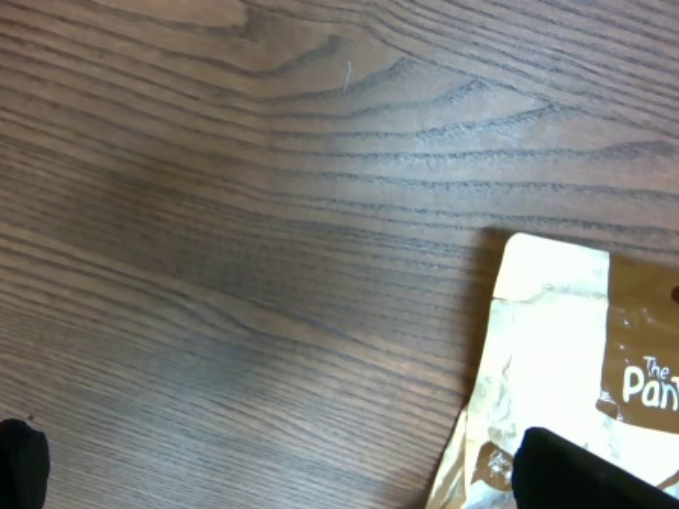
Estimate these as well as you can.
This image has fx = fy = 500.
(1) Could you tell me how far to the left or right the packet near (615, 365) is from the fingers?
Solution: 13.3 centimeters right, more or less.
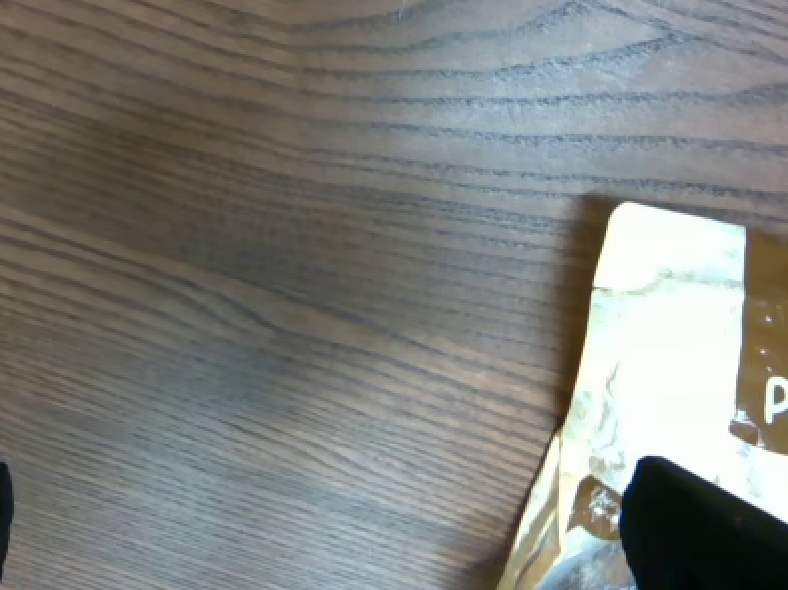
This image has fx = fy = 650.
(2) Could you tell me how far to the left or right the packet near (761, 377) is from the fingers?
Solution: 13.5 centimeters right, more or less.
